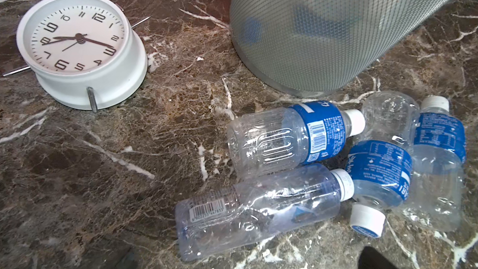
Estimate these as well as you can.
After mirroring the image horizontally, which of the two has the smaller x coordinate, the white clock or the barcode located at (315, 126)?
The barcode
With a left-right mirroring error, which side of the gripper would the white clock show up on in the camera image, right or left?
Right
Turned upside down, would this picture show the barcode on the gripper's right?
No
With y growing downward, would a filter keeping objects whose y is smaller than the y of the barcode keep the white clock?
Yes
